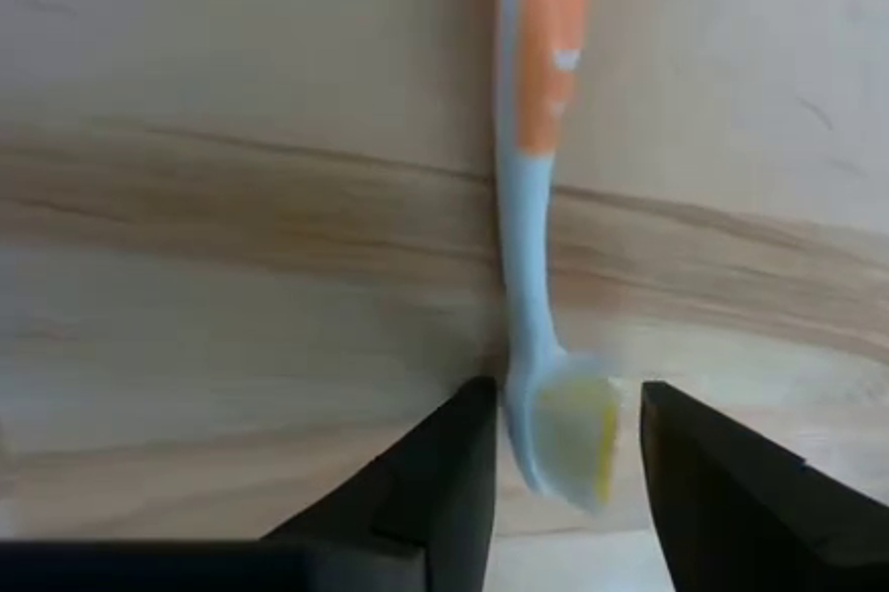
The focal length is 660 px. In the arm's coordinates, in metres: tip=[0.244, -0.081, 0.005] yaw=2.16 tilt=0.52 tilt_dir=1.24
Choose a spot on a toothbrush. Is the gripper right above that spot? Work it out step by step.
Toothbrush: at (534, 161)
Where the gripper would land: (569, 405)
Gap right in the picture ≈ -0.005 m
Gap up in the picture ≈ 0.046 m
Picture right, in the arm's axes = (cos(yaw), sin(yaw)) = (cos(2.16), sin(2.16)) = (-0.556, 0.831)
Picture up, in the arm's axes = (-sin(yaw), cos(yaw)) = (-0.831, -0.556)
Move = gap right × picture right + gap up × picture up = -0.005 × (-0.556, 0.831) + 0.046 × (-0.831, -0.556) = (-0.035, -0.030) m
Target = tip + move = (0.244, -0.081) + (-0.035, -0.030) = (0.209, -0.111) m
Distance to move = √((-0.035)² + (-0.030)²) = 0.046 m
Lined up (within 0.02 m)? 0.046 ≥ 0.02, so no
